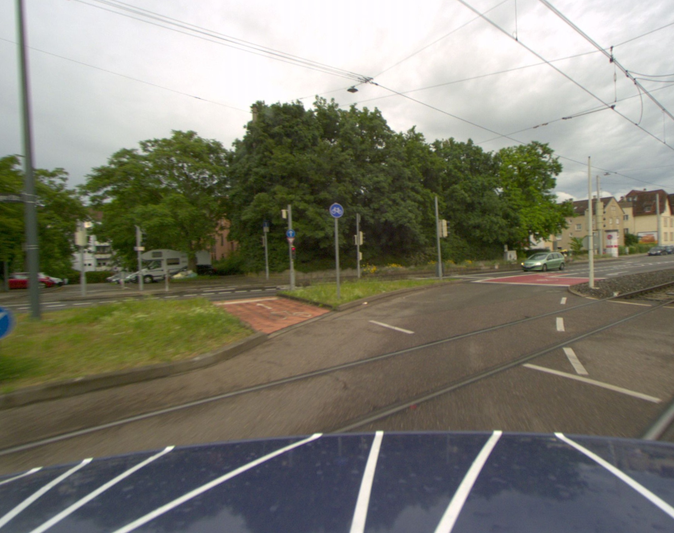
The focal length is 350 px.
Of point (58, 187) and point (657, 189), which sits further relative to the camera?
point (657, 189)

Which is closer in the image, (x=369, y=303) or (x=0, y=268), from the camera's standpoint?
(x=369, y=303)

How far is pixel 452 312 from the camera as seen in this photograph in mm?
8605

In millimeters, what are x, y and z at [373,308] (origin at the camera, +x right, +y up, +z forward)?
(1142, -1260, 10457)

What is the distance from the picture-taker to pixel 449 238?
104 ft

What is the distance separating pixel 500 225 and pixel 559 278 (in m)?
17.9

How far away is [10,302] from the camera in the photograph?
17.2 meters

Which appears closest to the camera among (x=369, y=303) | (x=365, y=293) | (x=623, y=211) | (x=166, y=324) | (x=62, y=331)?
(x=166, y=324)

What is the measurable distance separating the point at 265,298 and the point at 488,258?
23237mm

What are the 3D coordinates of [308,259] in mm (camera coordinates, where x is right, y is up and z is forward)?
(-1792, 540, 24672)

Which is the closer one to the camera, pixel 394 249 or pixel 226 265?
pixel 394 249

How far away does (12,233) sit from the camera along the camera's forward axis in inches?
946

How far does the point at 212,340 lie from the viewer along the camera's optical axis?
21.2 feet

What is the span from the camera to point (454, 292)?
40.3 feet

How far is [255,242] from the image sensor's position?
81.6 ft

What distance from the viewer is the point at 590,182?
485 inches

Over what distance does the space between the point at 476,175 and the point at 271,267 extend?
22513 mm

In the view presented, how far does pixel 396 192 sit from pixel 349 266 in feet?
21.4

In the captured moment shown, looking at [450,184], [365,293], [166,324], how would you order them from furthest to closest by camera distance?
[450,184]
[365,293]
[166,324]

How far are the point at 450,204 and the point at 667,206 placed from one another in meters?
72.7

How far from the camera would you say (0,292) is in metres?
23.1

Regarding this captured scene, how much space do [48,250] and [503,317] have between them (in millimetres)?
40053

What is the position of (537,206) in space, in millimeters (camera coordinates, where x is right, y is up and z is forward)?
(22593, 6664, 36460)
